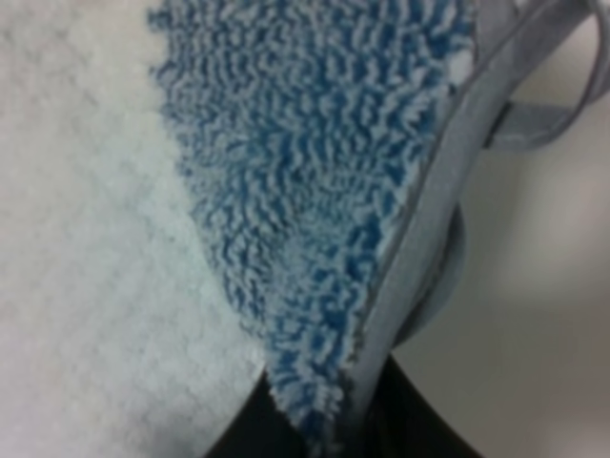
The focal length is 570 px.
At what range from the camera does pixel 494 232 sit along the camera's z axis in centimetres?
17.3

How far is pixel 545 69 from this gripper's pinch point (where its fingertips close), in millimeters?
108

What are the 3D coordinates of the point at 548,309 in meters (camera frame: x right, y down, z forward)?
(0.076, 0.024, 0.180)

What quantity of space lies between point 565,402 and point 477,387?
0.307ft

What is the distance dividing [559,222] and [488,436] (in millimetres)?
73

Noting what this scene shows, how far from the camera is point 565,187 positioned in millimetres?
171

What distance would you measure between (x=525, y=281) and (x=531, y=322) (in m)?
0.01

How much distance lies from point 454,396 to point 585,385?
96mm

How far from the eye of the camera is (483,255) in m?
0.17

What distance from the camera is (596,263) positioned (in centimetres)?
17.7

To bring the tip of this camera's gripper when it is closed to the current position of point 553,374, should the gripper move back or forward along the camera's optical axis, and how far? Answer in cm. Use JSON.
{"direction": "back", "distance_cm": 2.1}

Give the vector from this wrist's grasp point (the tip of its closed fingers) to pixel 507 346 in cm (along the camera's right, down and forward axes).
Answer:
(5.9, 0.5, 6.2)

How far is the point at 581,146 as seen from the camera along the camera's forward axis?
0.17 meters

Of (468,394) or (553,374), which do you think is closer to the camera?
(553,374)

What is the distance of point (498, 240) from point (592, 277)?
1.27 inches

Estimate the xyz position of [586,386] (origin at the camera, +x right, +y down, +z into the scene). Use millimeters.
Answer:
(45, 25, 93)

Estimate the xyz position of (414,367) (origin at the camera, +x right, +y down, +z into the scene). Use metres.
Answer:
(0.035, 0.042, 0.183)

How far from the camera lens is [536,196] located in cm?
17.1

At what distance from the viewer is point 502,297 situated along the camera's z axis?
0.585 ft

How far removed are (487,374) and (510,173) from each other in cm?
6.4

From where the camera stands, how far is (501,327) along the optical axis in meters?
0.18

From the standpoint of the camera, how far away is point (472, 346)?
18.2 cm
